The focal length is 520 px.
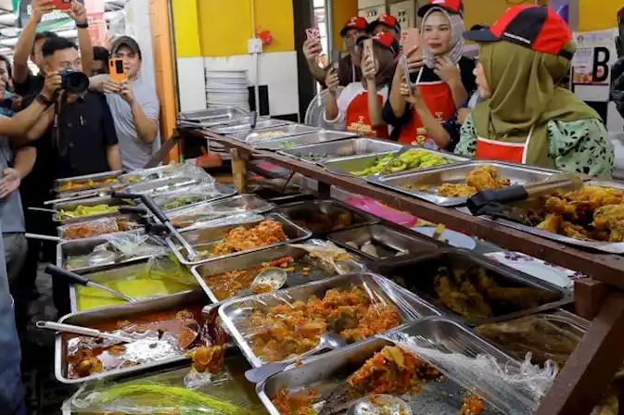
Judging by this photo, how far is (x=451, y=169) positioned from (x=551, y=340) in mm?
679

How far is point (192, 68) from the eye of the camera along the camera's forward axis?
5.45 m

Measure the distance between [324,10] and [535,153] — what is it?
585 cm

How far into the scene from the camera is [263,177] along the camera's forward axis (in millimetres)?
4063

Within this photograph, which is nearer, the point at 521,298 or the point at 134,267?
the point at 521,298

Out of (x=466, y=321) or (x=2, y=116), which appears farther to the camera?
(x=2, y=116)

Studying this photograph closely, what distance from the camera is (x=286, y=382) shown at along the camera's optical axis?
1.59 m

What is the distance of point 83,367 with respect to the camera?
70.6 inches

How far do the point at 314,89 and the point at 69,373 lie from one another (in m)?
4.89

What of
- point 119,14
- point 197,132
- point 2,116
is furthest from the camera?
point 119,14

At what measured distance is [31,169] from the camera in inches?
146

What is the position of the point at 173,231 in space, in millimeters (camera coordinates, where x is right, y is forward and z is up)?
(-768, 2805, -128)

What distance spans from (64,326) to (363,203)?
6.10ft

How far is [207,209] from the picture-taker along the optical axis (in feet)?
10.8

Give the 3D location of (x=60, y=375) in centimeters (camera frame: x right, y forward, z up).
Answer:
(-87, 172, -58)

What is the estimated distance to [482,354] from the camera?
173 cm

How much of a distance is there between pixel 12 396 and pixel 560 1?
7546 mm

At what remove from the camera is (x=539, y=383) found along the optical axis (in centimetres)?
154

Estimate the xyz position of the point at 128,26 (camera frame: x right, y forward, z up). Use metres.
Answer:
(-2.47, 6.59, 2.44)

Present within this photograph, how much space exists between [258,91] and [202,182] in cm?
202

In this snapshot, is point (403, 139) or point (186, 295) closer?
point (186, 295)

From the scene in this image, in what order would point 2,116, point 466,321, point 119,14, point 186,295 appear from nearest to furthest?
point 466,321 < point 186,295 < point 2,116 < point 119,14

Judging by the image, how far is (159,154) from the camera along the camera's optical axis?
462 centimetres
